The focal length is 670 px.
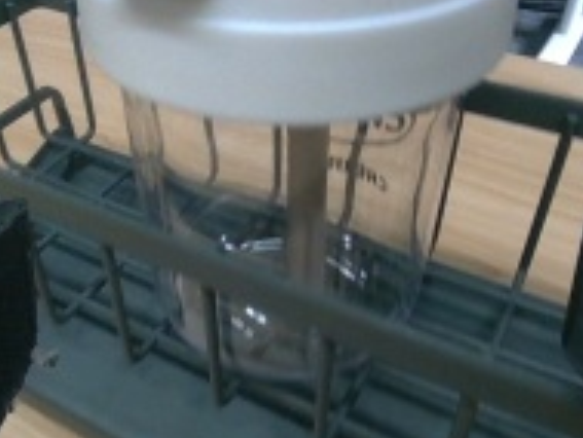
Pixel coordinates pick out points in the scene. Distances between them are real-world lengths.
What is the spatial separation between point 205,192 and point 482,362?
5.6 centimetres

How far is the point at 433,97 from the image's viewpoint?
11.3 centimetres

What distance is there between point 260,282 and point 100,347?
10.9 centimetres

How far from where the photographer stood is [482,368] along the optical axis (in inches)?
4.25

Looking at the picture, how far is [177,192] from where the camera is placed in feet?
0.422

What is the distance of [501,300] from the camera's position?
0.203 m

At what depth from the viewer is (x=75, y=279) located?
8.90 inches

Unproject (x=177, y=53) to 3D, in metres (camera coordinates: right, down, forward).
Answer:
(-0.018, -0.026, 0.105)

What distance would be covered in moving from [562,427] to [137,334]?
140 millimetres

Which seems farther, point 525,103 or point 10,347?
point 525,103

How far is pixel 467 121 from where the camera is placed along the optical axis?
13.78 inches

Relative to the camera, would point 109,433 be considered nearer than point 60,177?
Yes

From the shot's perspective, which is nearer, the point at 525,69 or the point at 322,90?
the point at 322,90

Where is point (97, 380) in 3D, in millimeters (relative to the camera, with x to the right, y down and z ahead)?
(-61, 50, 204)

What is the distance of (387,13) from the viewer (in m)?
0.100

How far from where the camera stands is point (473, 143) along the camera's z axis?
13.23 inches

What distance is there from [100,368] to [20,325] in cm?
12.9
